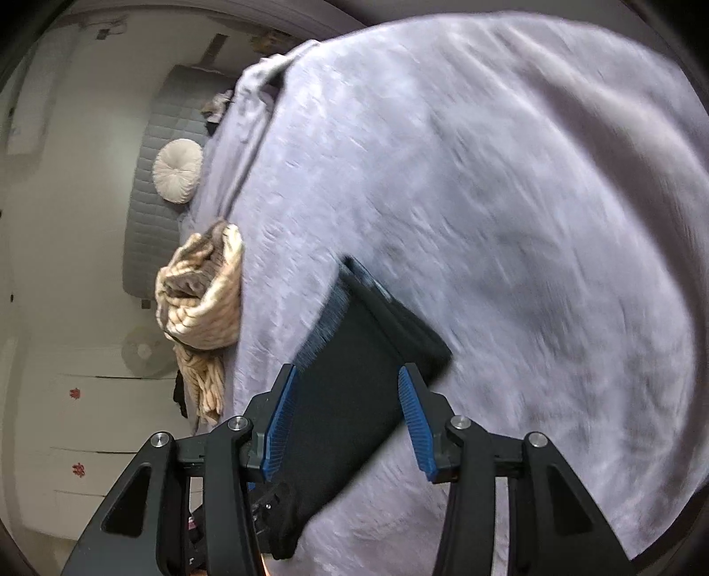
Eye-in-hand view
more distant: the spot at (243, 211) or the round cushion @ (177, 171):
The round cushion @ (177, 171)
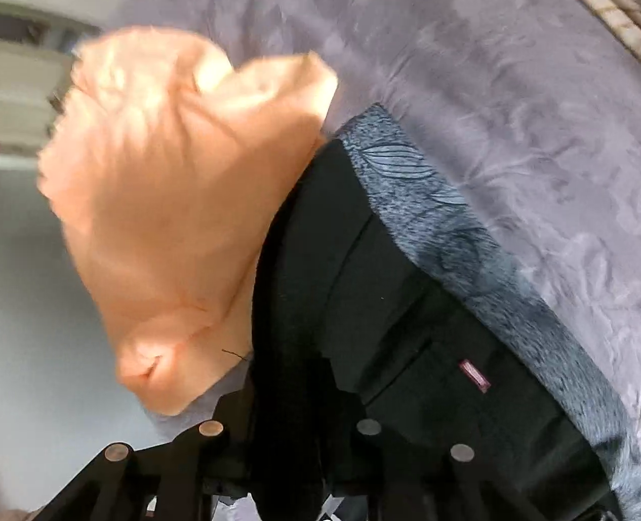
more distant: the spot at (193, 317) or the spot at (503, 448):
The spot at (193, 317)
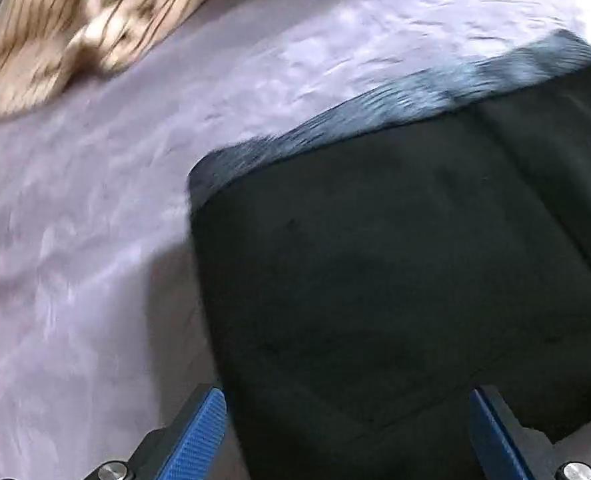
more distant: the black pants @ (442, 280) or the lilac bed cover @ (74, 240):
The lilac bed cover
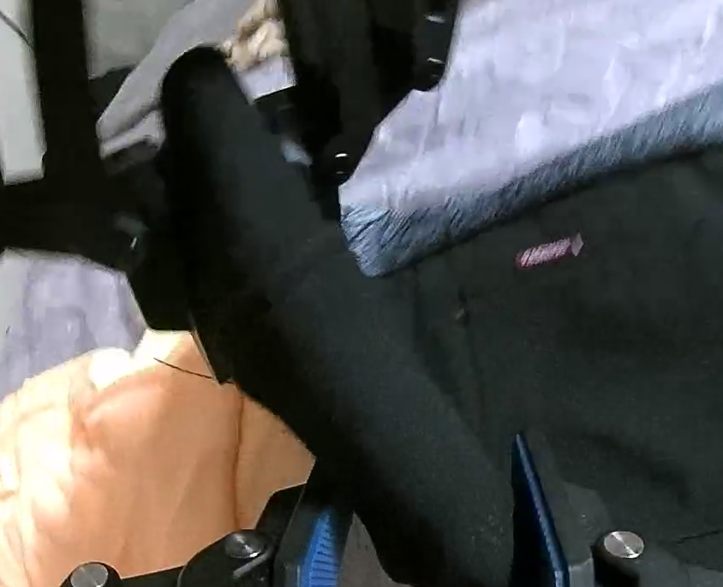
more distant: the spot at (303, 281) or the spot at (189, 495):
The spot at (189, 495)
